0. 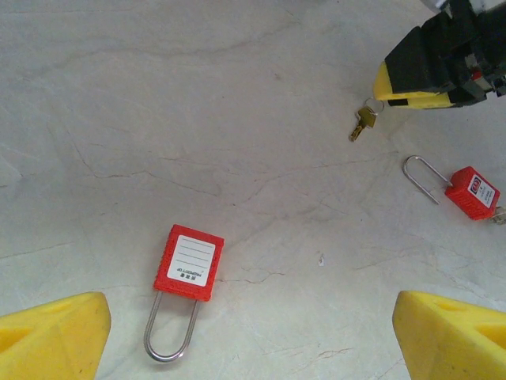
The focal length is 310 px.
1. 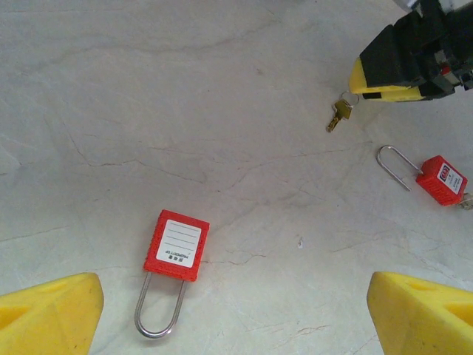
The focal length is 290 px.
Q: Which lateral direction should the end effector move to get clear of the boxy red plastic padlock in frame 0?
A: left
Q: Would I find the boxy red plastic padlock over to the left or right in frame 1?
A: right
